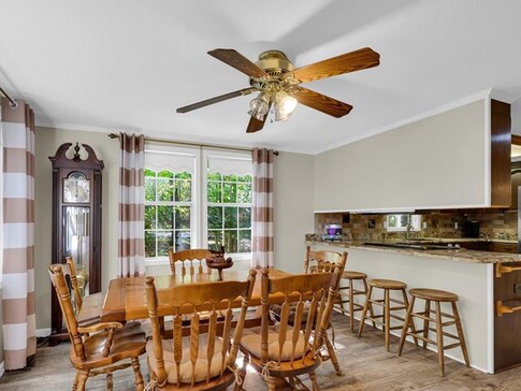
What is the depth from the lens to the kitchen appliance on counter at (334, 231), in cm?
458.2
